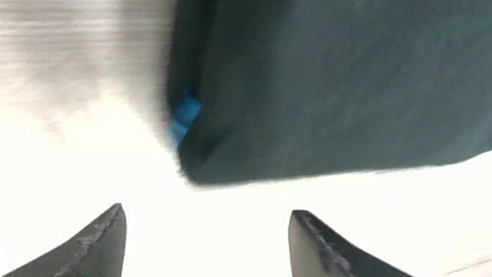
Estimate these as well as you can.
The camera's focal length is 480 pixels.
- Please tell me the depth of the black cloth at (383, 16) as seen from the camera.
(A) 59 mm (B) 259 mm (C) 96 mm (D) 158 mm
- D
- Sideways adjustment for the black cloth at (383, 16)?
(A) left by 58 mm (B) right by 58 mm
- B
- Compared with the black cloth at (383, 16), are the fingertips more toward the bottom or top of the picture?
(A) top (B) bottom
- B
